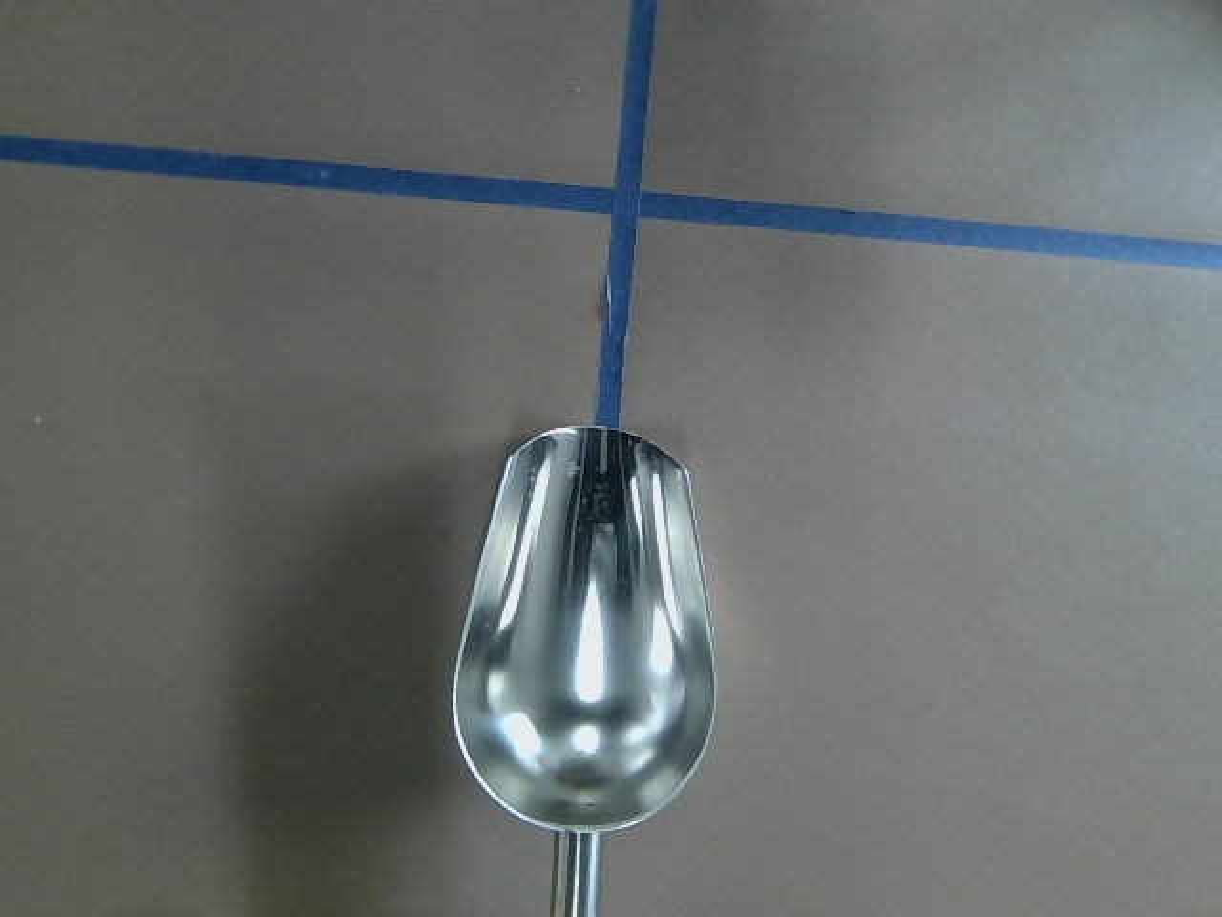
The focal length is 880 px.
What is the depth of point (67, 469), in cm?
35.0
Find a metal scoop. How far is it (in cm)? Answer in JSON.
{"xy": [583, 679], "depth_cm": 33.9}
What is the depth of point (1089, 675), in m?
0.371
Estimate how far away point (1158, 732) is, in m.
0.374
